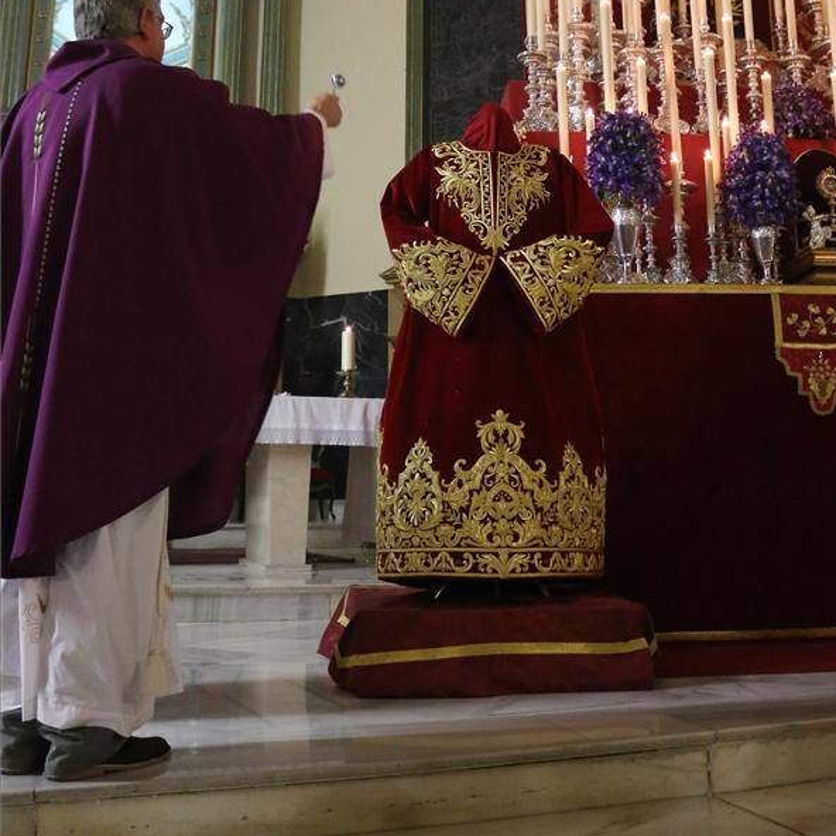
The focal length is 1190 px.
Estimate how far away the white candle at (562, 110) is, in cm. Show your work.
Edges: (560, 63), (565, 156)
Actual size: about 32.5 cm
Size in the image = sqrt((565 - 560)^2 + (156 - 63)^2) = 93 px
Distance = focal length * actual size / size in the image = 1190 * 32.5 / 93 = 415.9 cm
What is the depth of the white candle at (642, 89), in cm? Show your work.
Edges: (639, 55), (643, 115)
Actual size: about 21.8 cm
Size in the image = sqrt((643 - 639)^2 + (115 - 55)^2) = 60 px
Distance = focal length * actual size / size in the image = 1190 * 21.8 / 60 = 432.4 cm
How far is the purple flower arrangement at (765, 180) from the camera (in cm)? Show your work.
Edges: (758, 131), (758, 230)
Actual size: about 33.4 cm
Size in the image = 230 - 131 = 99 px
Distance = focal length * actual size / size in the image = 1190 * 33.4 / 99 = 401.5 cm
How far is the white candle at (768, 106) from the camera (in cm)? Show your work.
Edges: (767, 71), (767, 133)
Actual size: about 23.5 cm
Size in the image = 133 - 71 = 62 px
Distance = focal length * actual size / size in the image = 1190 * 23.5 / 62 = 451.0 cm
